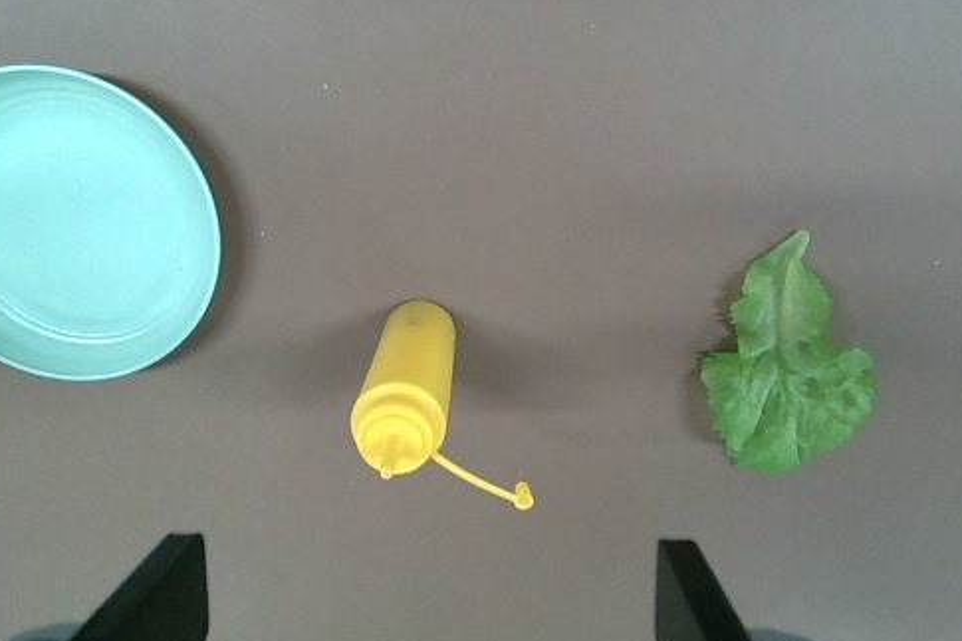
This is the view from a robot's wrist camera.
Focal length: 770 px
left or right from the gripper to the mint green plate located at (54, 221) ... left
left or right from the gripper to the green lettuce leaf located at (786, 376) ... right
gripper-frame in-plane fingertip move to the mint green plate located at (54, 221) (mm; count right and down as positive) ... -262, -58
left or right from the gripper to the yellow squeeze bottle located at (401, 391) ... left
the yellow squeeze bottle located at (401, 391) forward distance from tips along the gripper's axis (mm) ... 217
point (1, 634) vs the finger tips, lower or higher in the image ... lower
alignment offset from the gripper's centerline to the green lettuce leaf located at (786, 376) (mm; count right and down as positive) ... 216, 48
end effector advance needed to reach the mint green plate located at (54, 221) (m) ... 0.332
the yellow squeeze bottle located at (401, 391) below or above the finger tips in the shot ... above
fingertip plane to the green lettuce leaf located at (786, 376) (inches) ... 13.8
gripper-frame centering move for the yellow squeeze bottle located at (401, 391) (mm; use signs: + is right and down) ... -30, 22
